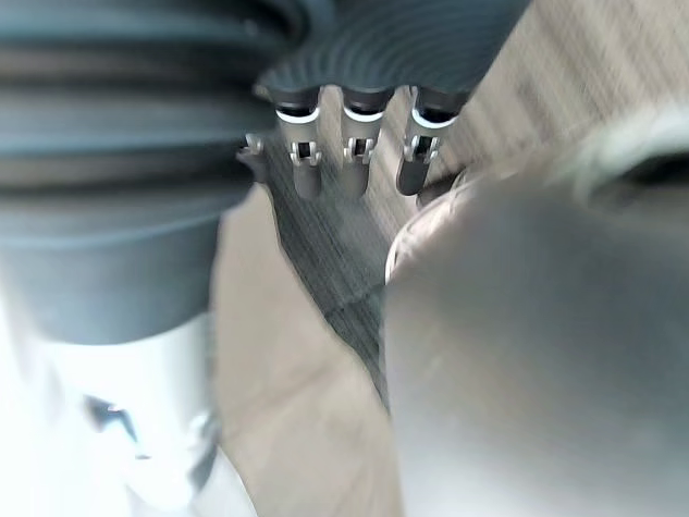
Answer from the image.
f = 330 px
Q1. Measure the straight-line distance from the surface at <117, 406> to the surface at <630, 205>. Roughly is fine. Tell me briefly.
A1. That's roughly 153 mm.

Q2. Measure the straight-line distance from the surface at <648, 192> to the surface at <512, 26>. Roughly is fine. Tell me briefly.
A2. That's roughly 97 mm.

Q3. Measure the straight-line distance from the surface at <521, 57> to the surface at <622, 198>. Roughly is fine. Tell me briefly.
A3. That's roughly 520 mm.

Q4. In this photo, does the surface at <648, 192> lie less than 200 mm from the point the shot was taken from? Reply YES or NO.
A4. YES

